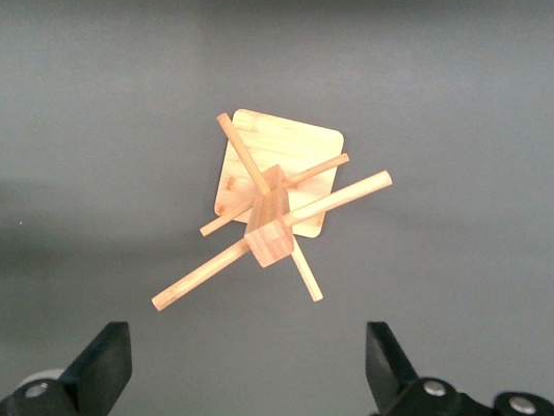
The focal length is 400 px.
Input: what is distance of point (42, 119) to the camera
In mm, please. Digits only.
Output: 584
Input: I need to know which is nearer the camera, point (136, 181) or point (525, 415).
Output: point (525, 415)
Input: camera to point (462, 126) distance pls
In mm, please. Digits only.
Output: 590
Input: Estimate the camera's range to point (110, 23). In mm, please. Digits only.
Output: 559
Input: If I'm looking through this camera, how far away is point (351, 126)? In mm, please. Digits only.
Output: 589
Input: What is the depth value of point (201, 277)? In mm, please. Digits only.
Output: 284
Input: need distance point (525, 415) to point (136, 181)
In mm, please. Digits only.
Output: 582
